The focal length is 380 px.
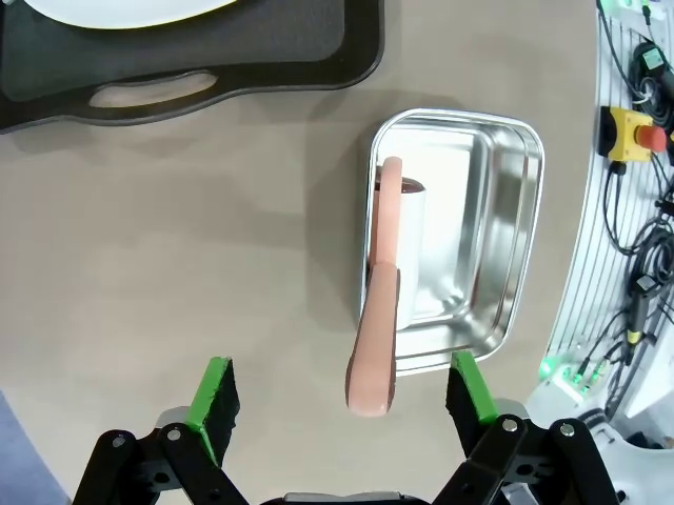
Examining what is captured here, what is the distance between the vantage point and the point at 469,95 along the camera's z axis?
0.848 feet

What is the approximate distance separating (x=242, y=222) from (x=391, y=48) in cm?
15.9

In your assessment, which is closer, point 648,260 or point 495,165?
point 495,165

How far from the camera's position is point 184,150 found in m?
0.233

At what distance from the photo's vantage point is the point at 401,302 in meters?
0.256

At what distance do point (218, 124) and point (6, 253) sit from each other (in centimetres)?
20.1

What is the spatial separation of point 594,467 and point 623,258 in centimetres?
68.7

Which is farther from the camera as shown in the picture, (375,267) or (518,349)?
(518,349)

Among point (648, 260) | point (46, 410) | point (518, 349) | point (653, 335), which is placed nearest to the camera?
point (46, 410)

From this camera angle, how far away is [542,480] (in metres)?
0.086

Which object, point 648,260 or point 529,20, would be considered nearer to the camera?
point 529,20

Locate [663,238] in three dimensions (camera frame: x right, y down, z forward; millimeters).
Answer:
(654, -40, 561)

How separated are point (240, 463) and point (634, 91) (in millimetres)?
746

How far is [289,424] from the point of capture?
341mm

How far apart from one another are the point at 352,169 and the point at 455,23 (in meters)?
0.137

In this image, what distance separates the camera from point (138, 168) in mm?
230

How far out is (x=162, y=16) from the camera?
6.91 inches

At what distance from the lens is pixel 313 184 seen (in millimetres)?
261

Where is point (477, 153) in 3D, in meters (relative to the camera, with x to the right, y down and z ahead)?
(0.110, -0.082, 0.275)

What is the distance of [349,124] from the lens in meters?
0.250

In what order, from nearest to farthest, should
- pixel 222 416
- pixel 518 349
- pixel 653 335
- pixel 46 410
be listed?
1. pixel 222 416
2. pixel 46 410
3. pixel 518 349
4. pixel 653 335

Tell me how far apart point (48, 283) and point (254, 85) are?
217 mm

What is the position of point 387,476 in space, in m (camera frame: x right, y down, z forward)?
(0.062, 0.263, 0.409)
